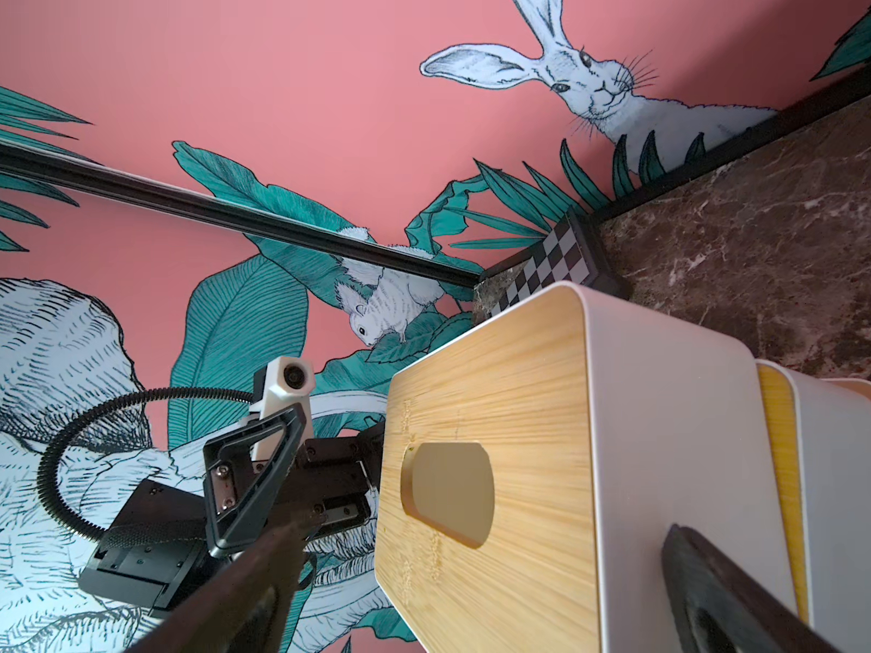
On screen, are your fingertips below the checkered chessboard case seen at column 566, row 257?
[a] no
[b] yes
b
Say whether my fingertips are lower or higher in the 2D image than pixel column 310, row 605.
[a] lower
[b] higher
b
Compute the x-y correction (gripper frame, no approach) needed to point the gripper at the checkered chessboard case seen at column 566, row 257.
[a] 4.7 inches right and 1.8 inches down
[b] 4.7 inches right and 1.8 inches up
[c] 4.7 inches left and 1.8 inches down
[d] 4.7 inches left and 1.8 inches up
a
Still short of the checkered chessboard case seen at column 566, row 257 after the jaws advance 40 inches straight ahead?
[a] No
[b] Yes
a
